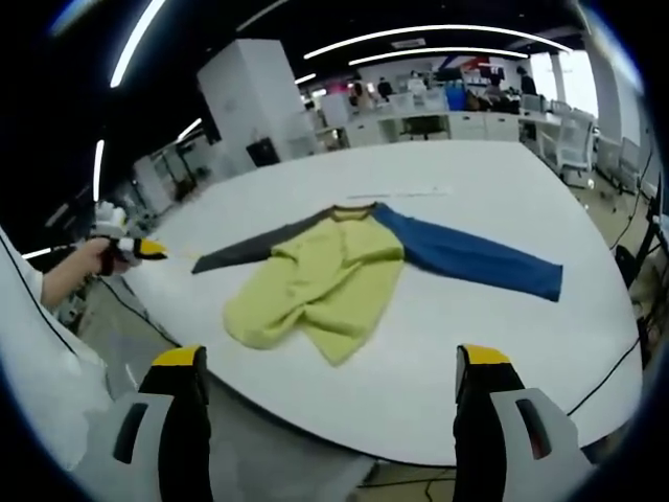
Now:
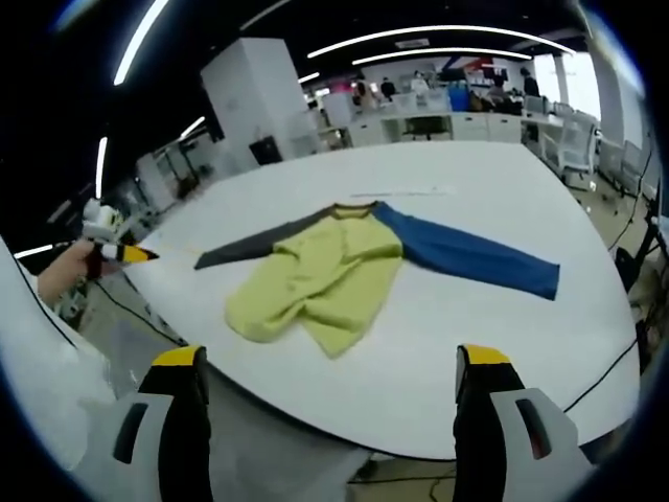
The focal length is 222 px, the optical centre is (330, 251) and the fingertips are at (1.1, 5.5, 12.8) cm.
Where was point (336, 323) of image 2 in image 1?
[337, 329]
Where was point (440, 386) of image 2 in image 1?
[440, 388]
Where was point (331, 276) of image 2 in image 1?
[332, 280]
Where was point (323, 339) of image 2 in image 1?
[324, 345]
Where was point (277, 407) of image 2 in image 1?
[278, 415]
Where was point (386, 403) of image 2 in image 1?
[389, 409]
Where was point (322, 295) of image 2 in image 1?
[322, 300]
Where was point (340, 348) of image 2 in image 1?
[342, 355]
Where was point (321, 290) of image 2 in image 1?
[321, 295]
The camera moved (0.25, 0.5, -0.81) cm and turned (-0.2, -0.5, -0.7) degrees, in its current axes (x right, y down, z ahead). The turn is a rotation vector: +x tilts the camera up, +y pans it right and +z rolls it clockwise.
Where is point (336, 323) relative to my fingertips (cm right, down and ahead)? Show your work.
Same point in image 1: (337, 329)
Lens distortion: small
Without the rotation = (337, 329) rotated by (0.2, 0.5, 0.7) degrees = (338, 328)
Disparity in y = 328 − 323 = 5 px, too small to triangulate
Estimated depth ≈ 32.0 cm
Right of the camera ≈ 0.8 cm
Down from the camera ≈ 10.8 cm
Offset = (right, down, depth) − fingertips = (0.8, 10.8, 32.0) − (1.1, 5.5, 12.8) = (-0.3, 5.3, 19.2) cm
Between the fingers? no
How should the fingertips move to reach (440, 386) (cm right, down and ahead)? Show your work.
Same point in image 1: (440, 388)
Lens distortion: too large to triangulate
Estimated depth ≈ 20.4 cm
Right of the camera ≈ 13.1 cm
Down from the camera ≈ 16.0 cm
Offset = (right, down, depth) − fingertips = (13.1, 16.0, 20.4) − (1.1, 5.5, 12.8) = (12.0, 10.5, 7.6) cm
Between the fingers? no
